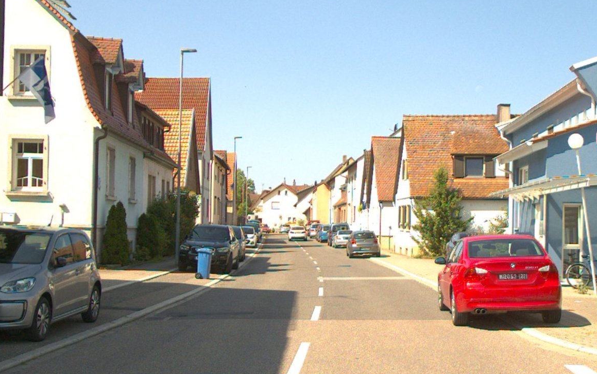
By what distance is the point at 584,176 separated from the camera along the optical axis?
23082mm

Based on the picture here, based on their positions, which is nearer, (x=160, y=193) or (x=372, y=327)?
(x=372, y=327)

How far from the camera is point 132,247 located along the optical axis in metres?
34.4

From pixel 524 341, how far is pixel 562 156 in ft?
40.9

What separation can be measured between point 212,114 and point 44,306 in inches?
2168

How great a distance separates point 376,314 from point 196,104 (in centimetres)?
4874

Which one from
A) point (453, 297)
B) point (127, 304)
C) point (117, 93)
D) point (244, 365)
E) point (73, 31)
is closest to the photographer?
point (244, 365)

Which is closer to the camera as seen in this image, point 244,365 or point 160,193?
point 244,365

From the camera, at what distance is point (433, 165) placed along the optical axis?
46.5 meters

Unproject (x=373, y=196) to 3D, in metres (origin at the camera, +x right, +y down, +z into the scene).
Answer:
(5.77, 0.69, 63.54)

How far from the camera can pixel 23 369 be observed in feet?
30.4

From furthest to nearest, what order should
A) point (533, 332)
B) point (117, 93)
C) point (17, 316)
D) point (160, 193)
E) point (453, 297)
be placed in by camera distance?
point (160, 193) → point (117, 93) → point (453, 297) → point (533, 332) → point (17, 316)

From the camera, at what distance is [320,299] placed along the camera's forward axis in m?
19.9

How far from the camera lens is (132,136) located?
33.2m

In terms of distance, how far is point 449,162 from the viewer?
46.4m

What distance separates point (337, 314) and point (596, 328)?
4929 millimetres

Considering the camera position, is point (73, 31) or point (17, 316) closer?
point (17, 316)

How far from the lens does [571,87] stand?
2434 cm

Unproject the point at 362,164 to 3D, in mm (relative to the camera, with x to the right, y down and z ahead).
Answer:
(5925, -1970, 77103)

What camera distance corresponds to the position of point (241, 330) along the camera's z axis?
13.1 m

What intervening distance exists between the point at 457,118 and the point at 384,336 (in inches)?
1457

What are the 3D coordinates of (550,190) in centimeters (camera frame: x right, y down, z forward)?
(679, 9, 2218)

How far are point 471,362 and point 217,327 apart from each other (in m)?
5.00
